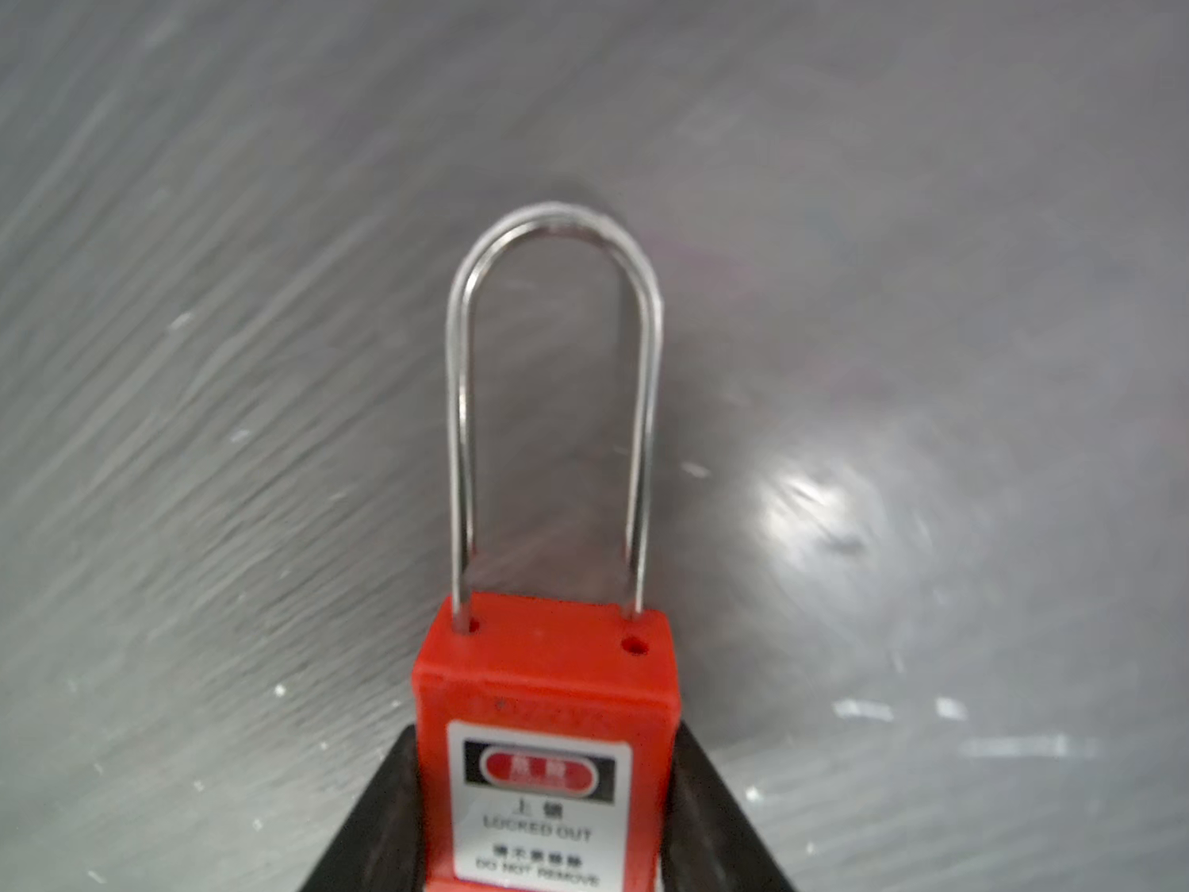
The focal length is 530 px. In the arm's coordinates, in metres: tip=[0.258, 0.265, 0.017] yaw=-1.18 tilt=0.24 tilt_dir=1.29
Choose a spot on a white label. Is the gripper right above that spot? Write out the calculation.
White label: pixel (537, 790)
Spot straight below the gripper: (535, 747)
Gap right in the picture ~ 0.003 m
Gap up in the picture ~ 0.007 m (as if seen from straight overhead; perspective puts the point's pixel below the landing spot)
Picture right, in the arm's axes = (cos(yaw), sin(yaw)) = (cos(-1.18), sin(-1.18)) = (0.381, -0.925)
Picture up, in the arm's axes = (-sin(yaw), cos(yaw)) = (0.925, 0.381)
Move = gap right * picture right + gap up * picture up = 0.003 * (0.381, -0.925) + 0.007 * (0.925, 0.381) = (0.008, 0.000) m
Goal = tip + move = (0.258, 0.265) + (0.008, 0.000) = (0.266, 0.265) m
Length of the move = sqrt(0.008**2 + 0.000**2) = 0.008 m
Lined up (within 0.02 m)? 0.008 < 0.02, so yes
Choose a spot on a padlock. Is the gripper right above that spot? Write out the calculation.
Padlock: pixel (547, 693)
Spot straight below the gripper: (535, 747)
Gap right in the picture ~ 0.004 m
Gap up in the picture ~ 0.023 m
Picture right, in the arm's axes = (cos(yaw), sin(yaw)) = (cos(-1.18), sin(-1.18)) = (0.381, -0.925)
Picture up, in the arm's axes = (-sin(yaw), cos(yaw)) = (0.925, 0.381)
Move = gap right * picture right + gap up * picture up = 0.004 * (0.381, -0.925) + 0.023 * (0.925, 0.381) = (0.023, 0.005) m
Goal = tip + move = (0.258, 0.265) + (0.023, 0.005) = (0.281, 0.270) m
Length of the move = sqrt(0.023**2 + 0.005**2) = 0.024 m
Lined up (within 0.02 m)? 0.024 >= 0.02, so no
